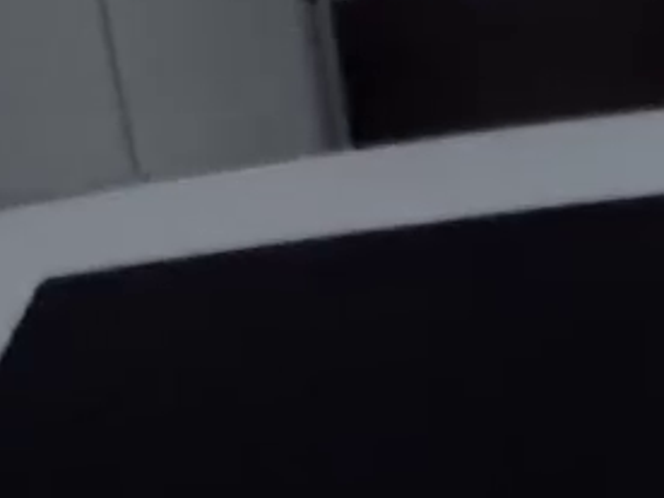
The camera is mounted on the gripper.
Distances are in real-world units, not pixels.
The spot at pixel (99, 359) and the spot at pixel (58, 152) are 118 in apart.
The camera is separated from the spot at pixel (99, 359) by 30 in.
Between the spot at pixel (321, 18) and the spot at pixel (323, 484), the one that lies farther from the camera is the spot at pixel (321, 18).
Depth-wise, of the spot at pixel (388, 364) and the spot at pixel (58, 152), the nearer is the spot at pixel (388, 364).
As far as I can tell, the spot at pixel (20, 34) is 140 in from the camera.
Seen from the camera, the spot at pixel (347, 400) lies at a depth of 26 in.
